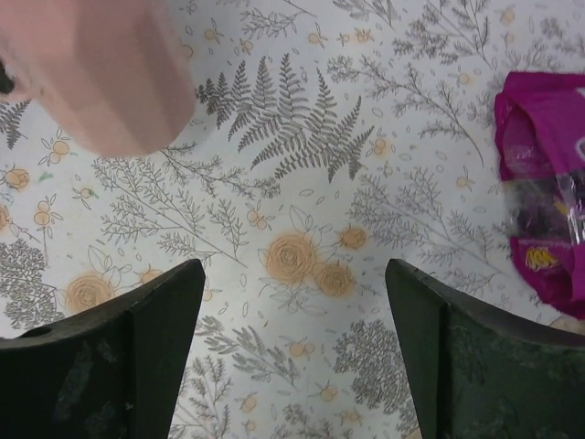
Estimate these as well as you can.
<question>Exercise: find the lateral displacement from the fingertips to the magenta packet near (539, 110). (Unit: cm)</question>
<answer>Right by 17.9 centimeters</answer>
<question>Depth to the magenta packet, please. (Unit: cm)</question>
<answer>~25.7 centimeters</answer>
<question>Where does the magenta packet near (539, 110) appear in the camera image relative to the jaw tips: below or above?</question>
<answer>Above</answer>
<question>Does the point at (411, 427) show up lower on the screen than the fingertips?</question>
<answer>Yes</answer>
